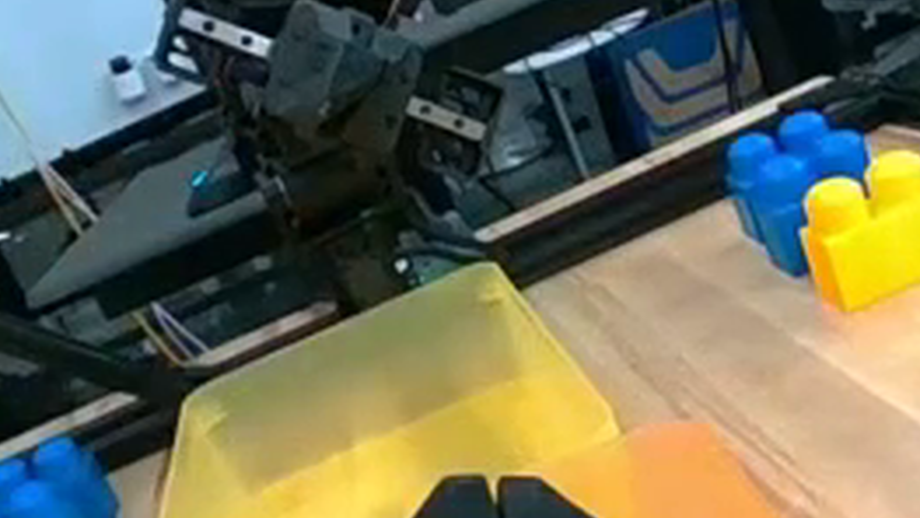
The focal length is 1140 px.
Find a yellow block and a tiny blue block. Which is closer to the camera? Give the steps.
Yellow block: at (883, 243), depth ≈ 53.2 cm
Tiny blue block: at (68, 467), depth ≈ 67.6 cm
Comparison: 53.2 < 67.6
Closer: yellow block
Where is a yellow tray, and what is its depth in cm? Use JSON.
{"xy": [425, 393], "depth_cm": 64.4}
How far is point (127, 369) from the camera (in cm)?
75.8
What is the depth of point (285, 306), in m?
1.130
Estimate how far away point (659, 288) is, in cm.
67.0
